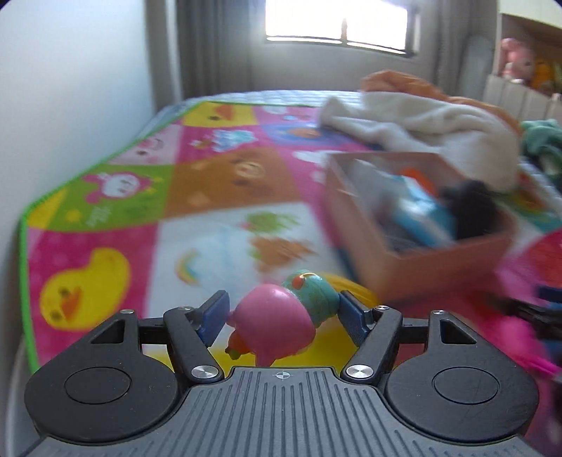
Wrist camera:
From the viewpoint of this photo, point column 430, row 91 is 54.7 centimeters away.
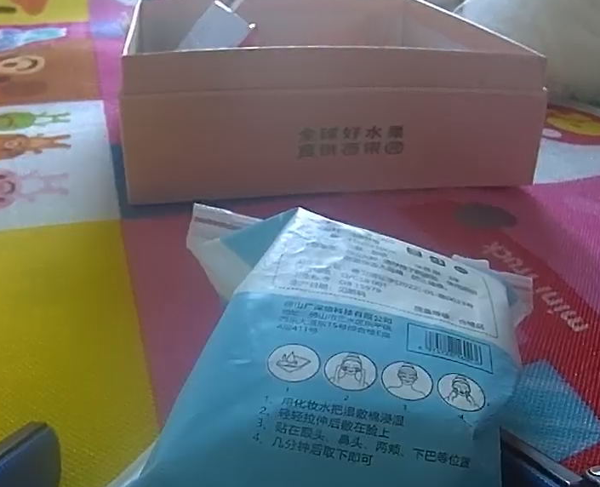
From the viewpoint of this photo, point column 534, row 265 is 23.2 centimeters away.
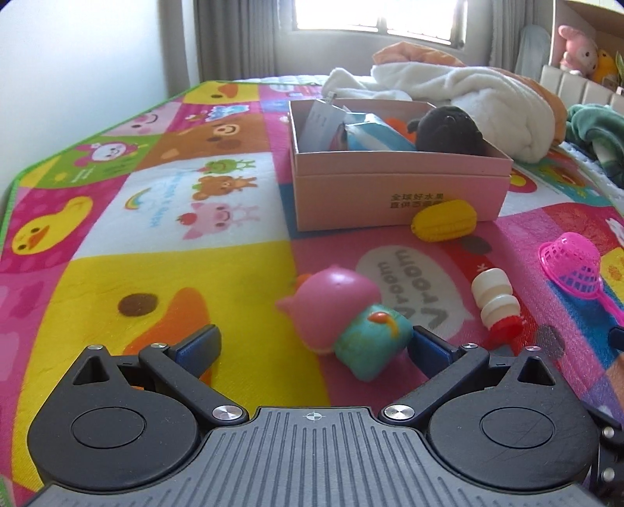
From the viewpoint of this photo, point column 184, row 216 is 24.6 centimeters away.
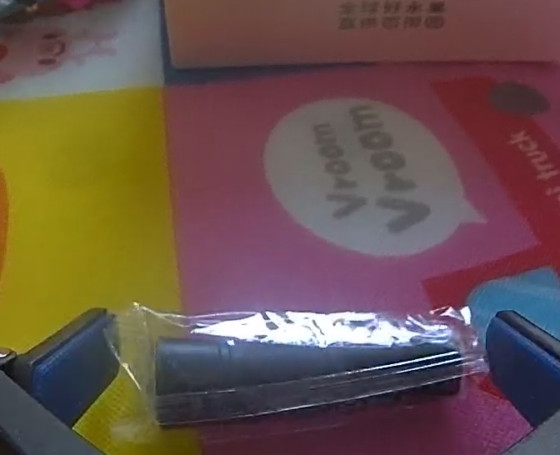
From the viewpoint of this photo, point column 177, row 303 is 17.8 centimeters away.
